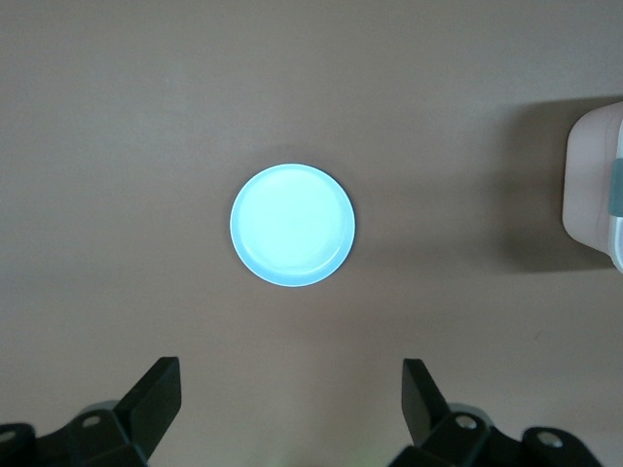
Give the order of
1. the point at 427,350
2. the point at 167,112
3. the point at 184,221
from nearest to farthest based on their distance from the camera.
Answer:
the point at 167,112, the point at 184,221, the point at 427,350

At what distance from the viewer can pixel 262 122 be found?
547mm

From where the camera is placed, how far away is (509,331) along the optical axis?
2.017ft

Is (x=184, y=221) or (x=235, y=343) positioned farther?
(x=235, y=343)

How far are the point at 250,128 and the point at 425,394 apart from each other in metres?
0.49

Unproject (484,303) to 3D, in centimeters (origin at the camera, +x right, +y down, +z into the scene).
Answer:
(27.3, 10.5, 60.5)

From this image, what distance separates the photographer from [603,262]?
587mm

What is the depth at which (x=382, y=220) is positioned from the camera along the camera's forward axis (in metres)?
0.58

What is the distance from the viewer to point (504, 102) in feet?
1.76

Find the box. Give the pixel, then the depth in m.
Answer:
(594, 185), 0.476 m

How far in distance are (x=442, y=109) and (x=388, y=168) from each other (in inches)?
4.42

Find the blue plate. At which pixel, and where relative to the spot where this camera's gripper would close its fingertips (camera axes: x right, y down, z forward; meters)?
(291,225), offset (-0.025, -0.081, 0.413)

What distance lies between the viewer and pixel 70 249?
592 mm

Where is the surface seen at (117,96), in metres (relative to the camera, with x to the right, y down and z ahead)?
(-0.286, -0.204, 0.541)

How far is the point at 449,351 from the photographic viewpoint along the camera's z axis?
2.046 ft

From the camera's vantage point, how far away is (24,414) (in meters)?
0.66

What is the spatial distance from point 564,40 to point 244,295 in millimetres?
593

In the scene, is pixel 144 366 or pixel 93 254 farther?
pixel 144 366

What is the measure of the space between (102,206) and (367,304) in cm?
44.0
